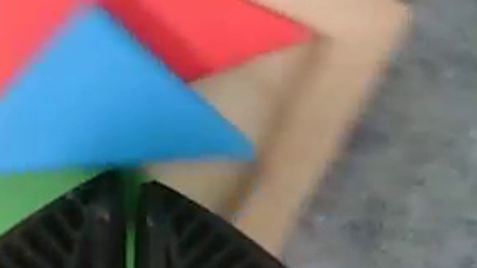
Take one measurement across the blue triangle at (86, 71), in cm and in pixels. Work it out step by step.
Real size ≈ 2.6 cm
Edge pixels: (82, 11), (93, 166)
Size in pixels = √((93 − 82)² + (166 − 11)²) = 155 px
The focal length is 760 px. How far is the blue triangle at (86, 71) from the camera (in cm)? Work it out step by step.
Distance = focal length × real size / size in pixels = 760 × 2.6 / 155 = 12.7 cm
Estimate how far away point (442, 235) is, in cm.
14.7
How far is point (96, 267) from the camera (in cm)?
11.4
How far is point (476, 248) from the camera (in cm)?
14.8
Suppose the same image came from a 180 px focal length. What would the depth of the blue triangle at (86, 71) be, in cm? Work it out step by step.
Distance = focal length × real size / size in pixels = 180 × 2.6 / 155 = 3.0 cm
